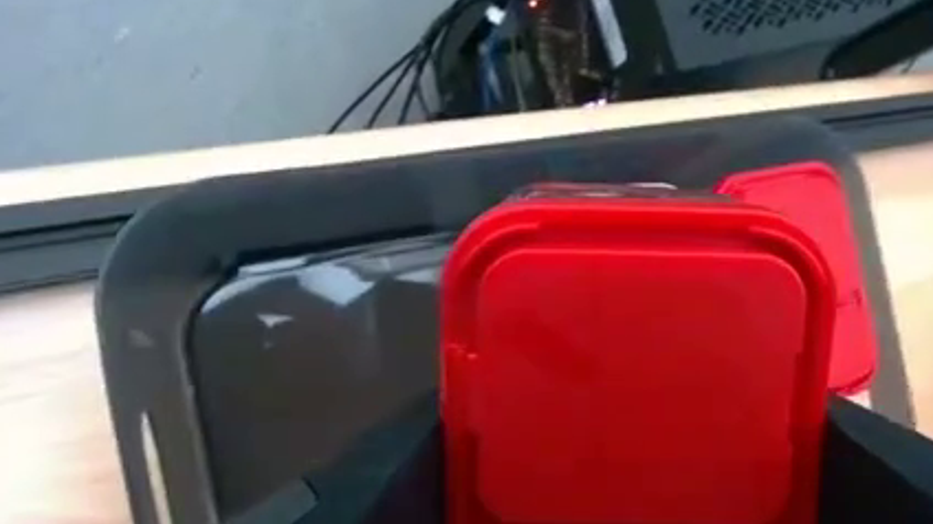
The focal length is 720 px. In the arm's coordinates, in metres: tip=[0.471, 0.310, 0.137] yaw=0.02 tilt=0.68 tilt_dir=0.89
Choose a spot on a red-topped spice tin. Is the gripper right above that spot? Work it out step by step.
Red-topped spice tin: pixel (628, 423)
Spot straight below the gripper: (608, 421)
Gap right in the picture ~ -0.012 m (as if seen from straight overhead; perspective puts the point's pixel right of the landing spot)
Gap up in the picture ~ 0.000 m
Picture right, in the arm's axes = (cos(yaw), sin(yaw)) = (cos(0.02), sin(0.02)) = (1.000, 0.020)
Picture up, in the arm's axes = (-sin(yaw), cos(yaw)) = (-0.020, 1.000)
Move = gap right * picture right + gap up * picture up = -0.012 * (1.000, 0.020) + 0.000 * (-0.020, 1.000) = (-0.012, 0.000) m
Target = tip + move = (0.471, 0.310) + (-0.012, 0.000) = (0.459, 0.310) m
Length of the move = sqrt((-0.012)**2 + 0.000**2) = 0.012 m
Lined up (within 0.02 m)? 0.012 < 0.02, so yes
